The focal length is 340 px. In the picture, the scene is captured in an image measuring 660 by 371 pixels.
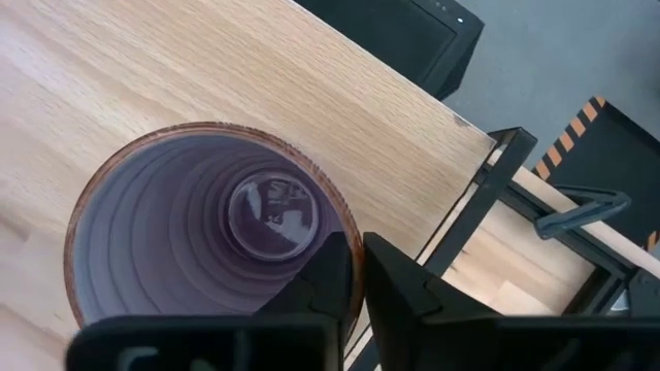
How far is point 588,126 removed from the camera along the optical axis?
111.8 centimetres

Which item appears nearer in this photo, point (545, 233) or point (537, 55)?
point (545, 233)

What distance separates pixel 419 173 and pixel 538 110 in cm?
117.0

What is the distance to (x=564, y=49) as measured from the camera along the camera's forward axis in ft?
3.676

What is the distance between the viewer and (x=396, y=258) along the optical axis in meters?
0.086

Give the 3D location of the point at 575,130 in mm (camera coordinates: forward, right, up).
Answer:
(1121, 826, 193)

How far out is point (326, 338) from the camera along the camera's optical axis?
3.7cm

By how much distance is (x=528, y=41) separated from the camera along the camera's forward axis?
112.3cm

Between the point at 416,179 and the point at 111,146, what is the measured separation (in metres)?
0.180

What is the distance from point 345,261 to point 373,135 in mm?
121

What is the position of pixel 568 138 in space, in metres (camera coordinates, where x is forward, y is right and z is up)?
(1.123, 0.802, 0.166)

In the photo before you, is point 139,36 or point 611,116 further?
point 611,116

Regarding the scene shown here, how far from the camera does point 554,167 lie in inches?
44.48

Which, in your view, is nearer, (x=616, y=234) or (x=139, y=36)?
(x=139, y=36)

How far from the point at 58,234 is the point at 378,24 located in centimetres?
63.2

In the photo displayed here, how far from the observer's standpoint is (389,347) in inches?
3.14

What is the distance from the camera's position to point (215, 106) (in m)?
0.195
